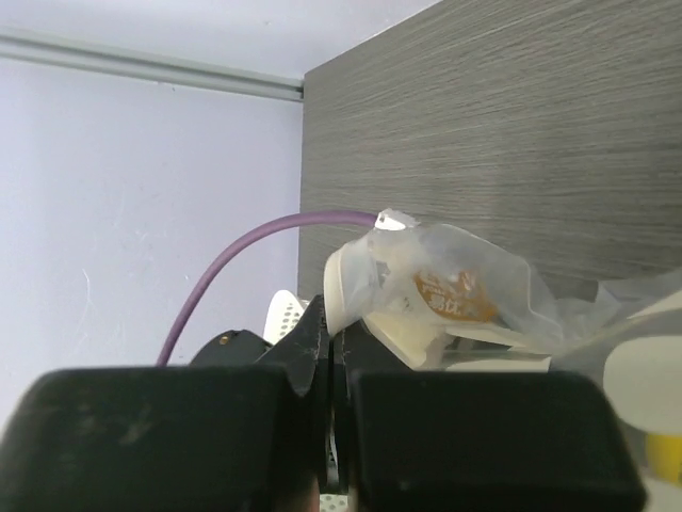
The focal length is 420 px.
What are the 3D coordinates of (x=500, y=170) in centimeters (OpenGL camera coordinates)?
(11.7, 6.3, -30.8)

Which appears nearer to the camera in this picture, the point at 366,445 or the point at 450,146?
the point at 366,445

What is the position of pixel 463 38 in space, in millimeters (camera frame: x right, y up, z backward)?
(98, 175, -335)

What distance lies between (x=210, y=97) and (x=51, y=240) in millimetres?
300

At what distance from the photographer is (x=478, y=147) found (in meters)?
0.33

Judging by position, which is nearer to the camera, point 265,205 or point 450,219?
point 450,219

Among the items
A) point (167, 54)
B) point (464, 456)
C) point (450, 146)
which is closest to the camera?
point (464, 456)

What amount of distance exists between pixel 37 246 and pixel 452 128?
1.819ft

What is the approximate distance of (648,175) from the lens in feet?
0.73

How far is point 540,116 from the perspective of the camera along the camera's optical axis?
0.910 ft

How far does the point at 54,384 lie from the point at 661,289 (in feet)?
0.88

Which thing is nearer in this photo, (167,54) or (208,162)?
(167,54)

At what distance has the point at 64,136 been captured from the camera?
1.801 ft

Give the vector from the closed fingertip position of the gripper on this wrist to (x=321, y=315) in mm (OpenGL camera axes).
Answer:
(-3, 1, 31)

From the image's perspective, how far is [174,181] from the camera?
0.62 metres

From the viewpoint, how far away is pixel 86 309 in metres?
0.60

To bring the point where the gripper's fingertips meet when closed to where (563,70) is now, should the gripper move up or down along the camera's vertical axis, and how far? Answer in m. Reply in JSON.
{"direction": "up", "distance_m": 0.135}

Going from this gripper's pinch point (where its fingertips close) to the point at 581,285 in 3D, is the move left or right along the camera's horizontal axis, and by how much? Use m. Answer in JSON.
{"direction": "right", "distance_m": 0.151}

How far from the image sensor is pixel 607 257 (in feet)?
0.80

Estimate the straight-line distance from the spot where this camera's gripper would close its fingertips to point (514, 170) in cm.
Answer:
21.0

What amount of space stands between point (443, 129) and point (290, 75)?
358 mm

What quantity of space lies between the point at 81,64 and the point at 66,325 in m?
0.36

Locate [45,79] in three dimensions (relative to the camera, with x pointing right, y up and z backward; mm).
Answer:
(-380, 225, -528)

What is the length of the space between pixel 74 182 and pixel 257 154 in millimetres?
261

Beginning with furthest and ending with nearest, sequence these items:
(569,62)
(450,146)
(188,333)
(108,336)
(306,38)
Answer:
(188,333) → (108,336) → (306,38) → (450,146) → (569,62)

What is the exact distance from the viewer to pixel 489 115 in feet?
1.03

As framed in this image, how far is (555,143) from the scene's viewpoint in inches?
10.59
